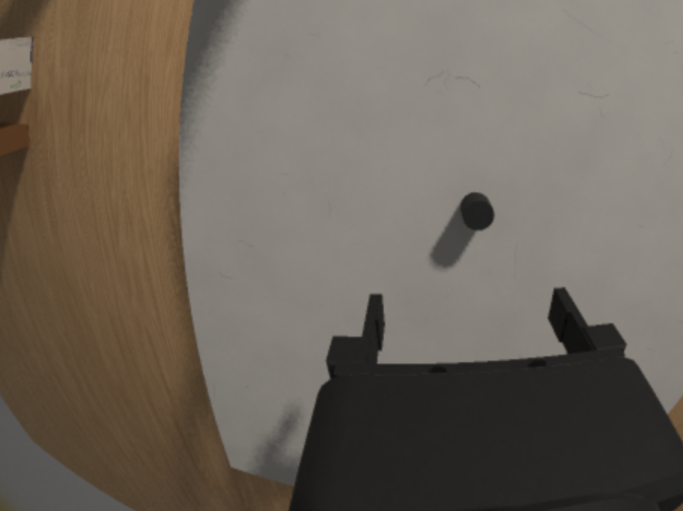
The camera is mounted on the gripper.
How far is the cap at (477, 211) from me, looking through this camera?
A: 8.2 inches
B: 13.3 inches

A

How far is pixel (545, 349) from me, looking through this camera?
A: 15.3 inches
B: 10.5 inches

B

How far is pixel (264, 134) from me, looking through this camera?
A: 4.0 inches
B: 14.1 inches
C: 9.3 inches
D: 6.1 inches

C

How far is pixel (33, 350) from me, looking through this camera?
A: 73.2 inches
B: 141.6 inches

A

